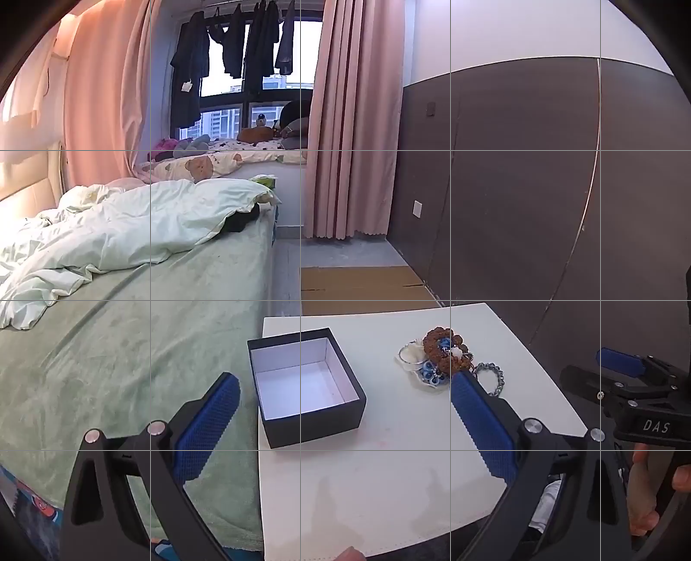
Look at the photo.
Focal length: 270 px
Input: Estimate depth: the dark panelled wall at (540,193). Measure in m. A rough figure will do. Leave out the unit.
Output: 0.6
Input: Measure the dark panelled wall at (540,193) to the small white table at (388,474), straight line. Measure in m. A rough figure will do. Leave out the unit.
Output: 0.9
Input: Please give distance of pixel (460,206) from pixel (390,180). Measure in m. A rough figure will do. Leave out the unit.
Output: 0.8
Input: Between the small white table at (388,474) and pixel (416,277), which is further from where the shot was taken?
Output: pixel (416,277)
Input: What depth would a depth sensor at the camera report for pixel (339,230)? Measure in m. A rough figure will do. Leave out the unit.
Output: 1.8
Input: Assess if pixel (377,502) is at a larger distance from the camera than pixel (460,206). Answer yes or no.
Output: No
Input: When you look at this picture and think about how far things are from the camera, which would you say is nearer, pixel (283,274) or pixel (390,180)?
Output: pixel (283,274)
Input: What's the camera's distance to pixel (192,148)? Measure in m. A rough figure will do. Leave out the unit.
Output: 1.6
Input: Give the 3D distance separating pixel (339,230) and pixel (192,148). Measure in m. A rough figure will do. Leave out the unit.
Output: 1.4
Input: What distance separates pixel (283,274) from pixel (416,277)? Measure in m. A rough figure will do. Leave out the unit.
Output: 0.8
